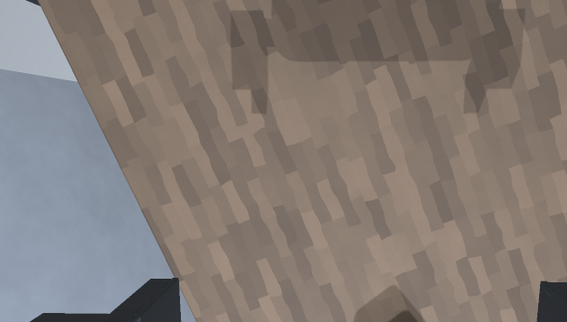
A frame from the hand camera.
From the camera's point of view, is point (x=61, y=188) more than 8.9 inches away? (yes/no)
yes
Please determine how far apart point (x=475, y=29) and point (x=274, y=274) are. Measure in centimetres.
It's about 19.5 centimetres.
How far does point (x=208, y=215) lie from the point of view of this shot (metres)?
About 0.227 metres.
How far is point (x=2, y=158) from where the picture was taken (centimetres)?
Its depth is about 41.7 centimetres.
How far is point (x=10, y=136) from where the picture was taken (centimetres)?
44.0 centimetres, roughly.
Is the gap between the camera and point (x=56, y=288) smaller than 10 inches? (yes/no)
no
